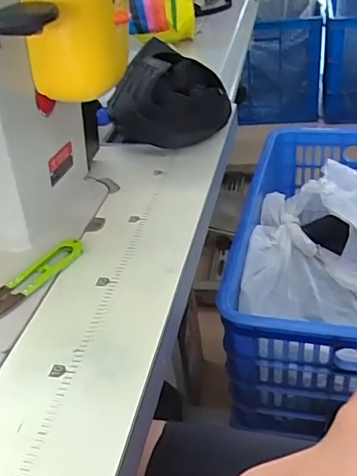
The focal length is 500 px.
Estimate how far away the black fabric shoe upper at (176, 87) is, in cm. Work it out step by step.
Edge pixels: (104, 108), (231, 108)
Actual span ≈ 16.3 cm
Span in the image = 231 - 104 = 127 px
Depth = focal length × actual span / span in the image = 500 × 16.3 / 127 = 64.2 cm
